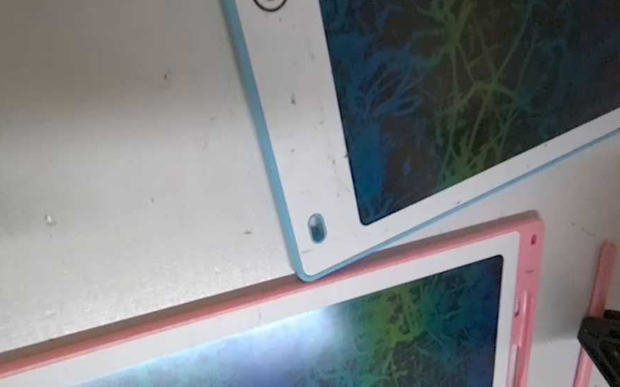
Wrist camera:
Does point (393, 270) lie farther from the camera than point (62, 289)? Write 1 for yes and 0 for no. 1
Find the real distance, not the image one, between point (191, 313) and point (553, 177). (in millimeters) Roughly is fine. 179
the depth at point (71, 379) (millimeters)? Roughly is fine. 149
Which is further into the scene, point (553, 177) or point (191, 313)? point (553, 177)
Distance from point (71, 379) to point (8, 115) (millimeters)? Roughly is fine. 82
